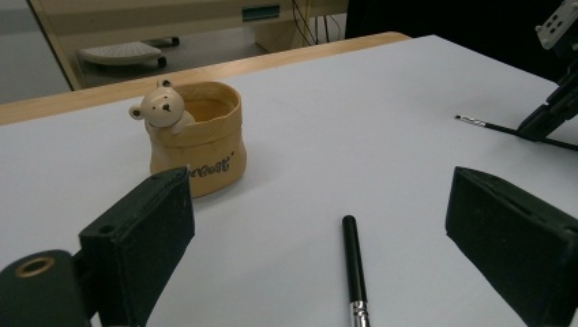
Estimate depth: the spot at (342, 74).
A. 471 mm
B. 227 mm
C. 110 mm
A.
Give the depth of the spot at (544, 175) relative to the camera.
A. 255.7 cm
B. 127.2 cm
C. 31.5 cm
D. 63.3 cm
C.
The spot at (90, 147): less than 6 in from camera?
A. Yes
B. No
B.
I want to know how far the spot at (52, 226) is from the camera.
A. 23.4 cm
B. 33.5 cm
A.
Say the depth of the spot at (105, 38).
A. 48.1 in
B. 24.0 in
A.
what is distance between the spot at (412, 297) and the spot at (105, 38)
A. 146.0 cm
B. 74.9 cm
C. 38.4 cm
A.
